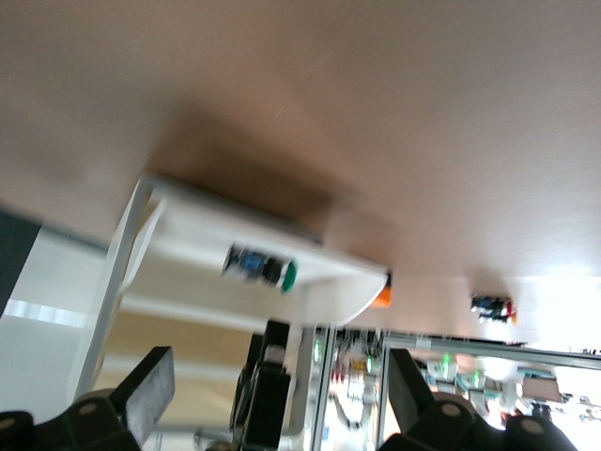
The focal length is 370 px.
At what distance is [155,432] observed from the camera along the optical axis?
42.8cm

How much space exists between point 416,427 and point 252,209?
17.75 inches

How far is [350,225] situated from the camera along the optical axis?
522 mm

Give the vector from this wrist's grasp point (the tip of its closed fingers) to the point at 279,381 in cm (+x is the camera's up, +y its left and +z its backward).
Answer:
(-8.1, 1.2, -17.8)

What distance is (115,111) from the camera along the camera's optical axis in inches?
13.83

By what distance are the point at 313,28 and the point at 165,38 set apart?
0.353ft

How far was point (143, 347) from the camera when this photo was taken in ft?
1.450

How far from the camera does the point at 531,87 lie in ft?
0.793

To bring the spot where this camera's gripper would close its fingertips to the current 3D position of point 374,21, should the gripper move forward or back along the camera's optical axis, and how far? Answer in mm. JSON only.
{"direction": "forward", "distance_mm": 52}

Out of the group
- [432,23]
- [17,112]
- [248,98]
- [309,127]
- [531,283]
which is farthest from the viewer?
[531,283]

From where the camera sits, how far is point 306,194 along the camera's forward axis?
456 mm

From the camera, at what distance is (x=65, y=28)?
263mm

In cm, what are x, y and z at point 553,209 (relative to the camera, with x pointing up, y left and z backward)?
(2.2, -26.7, -38.5)

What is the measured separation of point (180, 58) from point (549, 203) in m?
0.376

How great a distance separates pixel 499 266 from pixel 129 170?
56.5 cm

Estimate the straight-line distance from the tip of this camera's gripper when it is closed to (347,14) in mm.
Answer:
200

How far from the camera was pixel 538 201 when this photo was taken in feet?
1.232

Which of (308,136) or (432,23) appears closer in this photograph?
(432,23)

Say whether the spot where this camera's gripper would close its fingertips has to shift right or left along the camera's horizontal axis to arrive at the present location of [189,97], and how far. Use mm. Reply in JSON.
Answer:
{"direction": "left", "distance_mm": 89}

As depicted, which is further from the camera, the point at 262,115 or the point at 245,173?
the point at 245,173

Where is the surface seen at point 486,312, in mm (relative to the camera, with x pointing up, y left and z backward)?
(-170, -376, -741)

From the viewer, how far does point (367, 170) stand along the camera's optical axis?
14.78 inches

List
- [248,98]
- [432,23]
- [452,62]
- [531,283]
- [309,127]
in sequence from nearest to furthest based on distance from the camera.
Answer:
[432,23] < [452,62] < [248,98] < [309,127] < [531,283]

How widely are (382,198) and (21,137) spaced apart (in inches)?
17.44

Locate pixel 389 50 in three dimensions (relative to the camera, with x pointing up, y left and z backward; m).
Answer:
(0.116, -0.055, -0.234)

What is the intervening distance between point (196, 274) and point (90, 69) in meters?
0.285

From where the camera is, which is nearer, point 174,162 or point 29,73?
point 29,73
